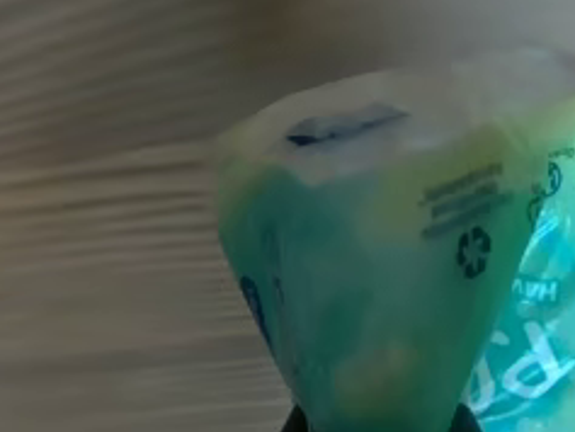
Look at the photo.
**Question:** Need depth of the surface at (3, 421) from the camera.
**Answer:** 30.6 cm.

**Question:** Tell me how far into the scene the surface at (49, 379) sits, measured from the camera.
**Answer:** 29.6 cm.

**Question:** Camera distance of the surface at (100, 88)?
**Answer:** 24.6 cm.

